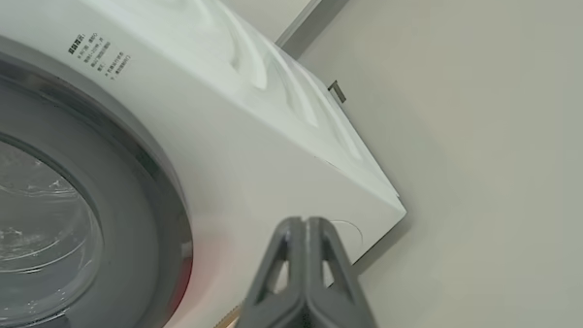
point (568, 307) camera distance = 17 in.
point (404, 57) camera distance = 32 in.
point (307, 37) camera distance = 45 in.
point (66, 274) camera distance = 22 in.
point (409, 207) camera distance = 25 in.
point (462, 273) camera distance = 21 in.
